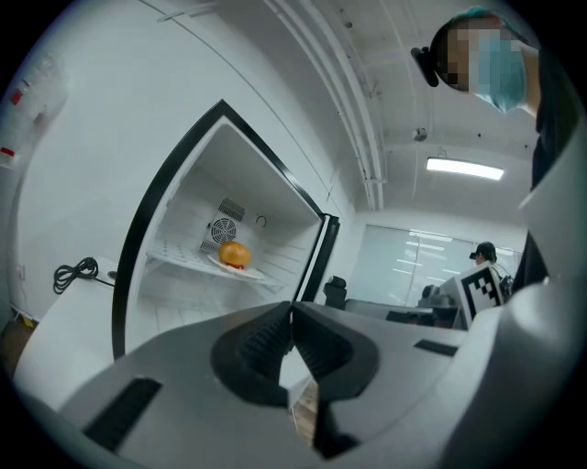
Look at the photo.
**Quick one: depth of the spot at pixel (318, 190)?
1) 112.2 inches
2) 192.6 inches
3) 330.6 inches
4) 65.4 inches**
4) 65.4 inches

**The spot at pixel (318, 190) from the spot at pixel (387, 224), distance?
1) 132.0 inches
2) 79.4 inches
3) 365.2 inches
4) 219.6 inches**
2) 79.4 inches

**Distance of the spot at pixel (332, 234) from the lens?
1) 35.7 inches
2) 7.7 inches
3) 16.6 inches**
3) 16.6 inches

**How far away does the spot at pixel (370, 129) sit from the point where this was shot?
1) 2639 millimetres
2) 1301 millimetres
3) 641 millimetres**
2) 1301 millimetres

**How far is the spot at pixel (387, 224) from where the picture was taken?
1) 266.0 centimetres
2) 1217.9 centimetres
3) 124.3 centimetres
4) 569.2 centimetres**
1) 266.0 centimetres

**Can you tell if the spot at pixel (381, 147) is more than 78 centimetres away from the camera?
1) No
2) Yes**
2) Yes

